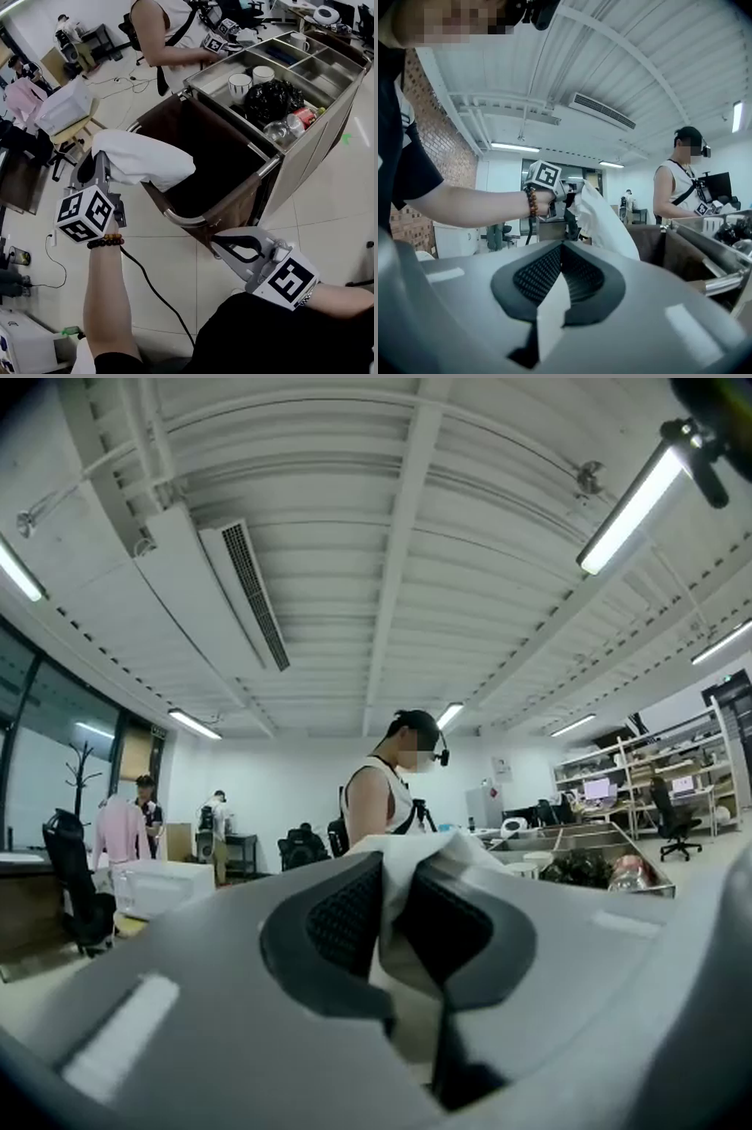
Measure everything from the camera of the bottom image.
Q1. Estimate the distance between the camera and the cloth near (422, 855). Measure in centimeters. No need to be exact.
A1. Approx. 9 centimetres

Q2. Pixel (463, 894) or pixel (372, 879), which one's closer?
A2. Pixel (463, 894)

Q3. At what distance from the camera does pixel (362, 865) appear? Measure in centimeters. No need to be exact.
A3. Approx. 9 centimetres

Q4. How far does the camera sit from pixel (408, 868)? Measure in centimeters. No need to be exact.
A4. Approx. 9 centimetres

